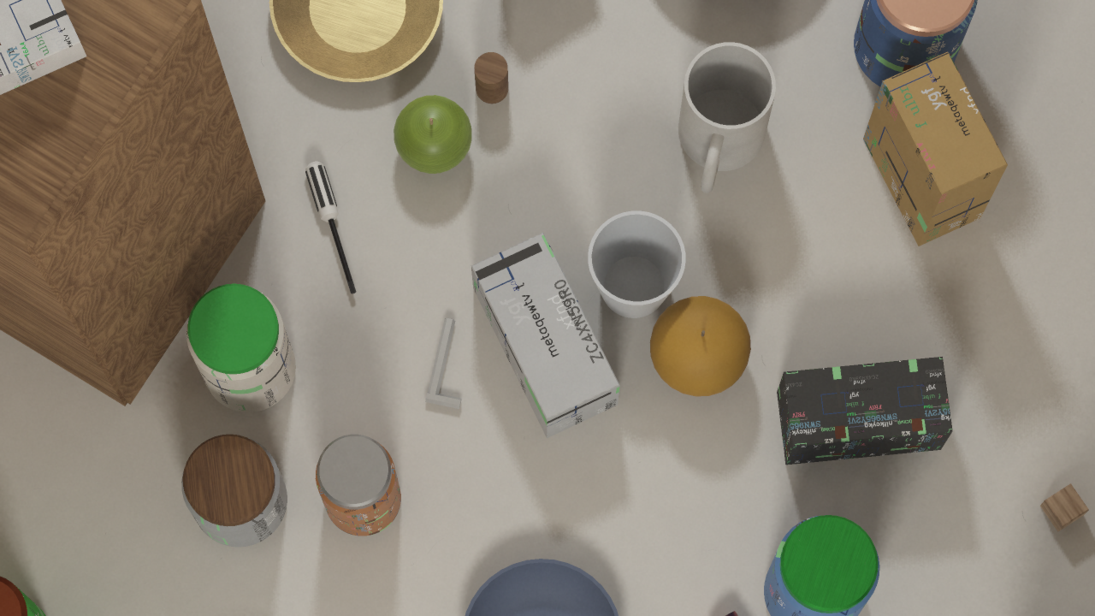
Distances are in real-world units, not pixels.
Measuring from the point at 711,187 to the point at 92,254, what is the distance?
0.55m

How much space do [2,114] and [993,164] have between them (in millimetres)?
784

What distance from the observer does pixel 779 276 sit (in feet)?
8.02

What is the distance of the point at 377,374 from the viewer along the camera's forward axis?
7.949 feet

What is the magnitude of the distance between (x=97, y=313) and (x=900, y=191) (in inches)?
26.50

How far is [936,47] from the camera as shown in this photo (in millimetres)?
2369

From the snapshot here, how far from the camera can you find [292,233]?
2.45 meters

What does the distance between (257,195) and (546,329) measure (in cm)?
26.8

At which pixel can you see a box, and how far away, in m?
[864, 411], 2.340 m

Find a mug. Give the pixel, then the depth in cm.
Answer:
(725, 108), 247.5 cm

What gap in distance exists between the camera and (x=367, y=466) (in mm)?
2280

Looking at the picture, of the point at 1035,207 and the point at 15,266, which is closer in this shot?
the point at 15,266

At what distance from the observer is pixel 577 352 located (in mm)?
2352

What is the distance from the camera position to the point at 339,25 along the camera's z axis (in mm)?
2494

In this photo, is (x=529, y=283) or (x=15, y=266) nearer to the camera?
(x=15, y=266)

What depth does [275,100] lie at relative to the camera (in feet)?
8.14

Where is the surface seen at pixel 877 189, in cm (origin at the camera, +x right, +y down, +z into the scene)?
(27.3, -9.8, 246.2)

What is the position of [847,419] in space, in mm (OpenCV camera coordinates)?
(236, 88, 2338)
